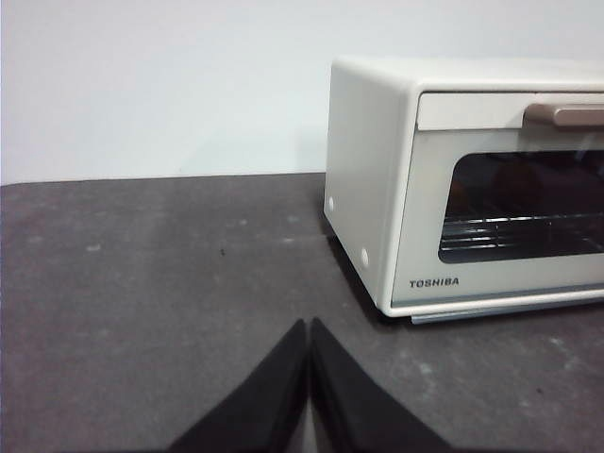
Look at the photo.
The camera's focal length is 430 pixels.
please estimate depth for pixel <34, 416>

~280 millimeters

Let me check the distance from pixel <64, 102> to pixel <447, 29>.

~612 millimeters

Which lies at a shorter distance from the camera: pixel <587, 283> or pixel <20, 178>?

pixel <587, 283>

